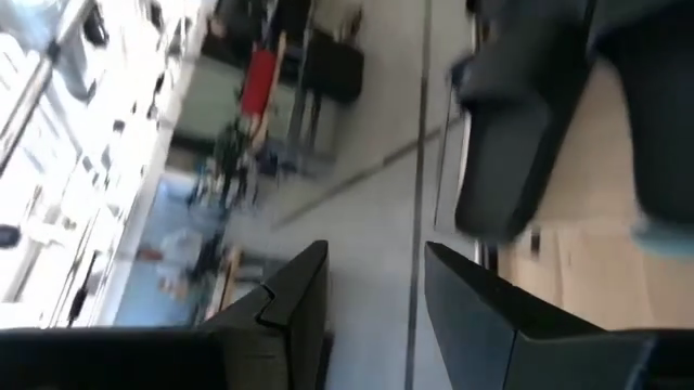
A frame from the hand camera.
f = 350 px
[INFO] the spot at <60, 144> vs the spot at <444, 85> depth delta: 0.86 meters
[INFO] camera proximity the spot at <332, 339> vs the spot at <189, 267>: the spot at <332, 339>
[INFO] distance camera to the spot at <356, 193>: 3.22 meters
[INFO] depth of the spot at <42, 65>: 2.71 meters
